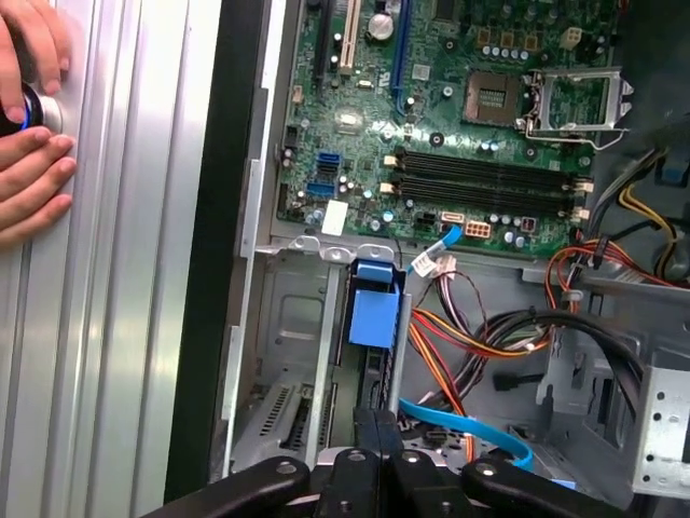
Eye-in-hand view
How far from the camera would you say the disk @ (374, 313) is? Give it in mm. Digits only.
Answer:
203
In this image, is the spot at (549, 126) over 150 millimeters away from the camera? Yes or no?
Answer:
yes
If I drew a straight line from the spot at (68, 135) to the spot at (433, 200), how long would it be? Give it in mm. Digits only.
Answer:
313
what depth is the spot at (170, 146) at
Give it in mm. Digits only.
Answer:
361
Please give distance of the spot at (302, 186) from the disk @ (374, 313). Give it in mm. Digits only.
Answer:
167
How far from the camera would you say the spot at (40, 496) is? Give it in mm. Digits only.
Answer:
373
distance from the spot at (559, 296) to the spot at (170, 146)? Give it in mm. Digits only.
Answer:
343
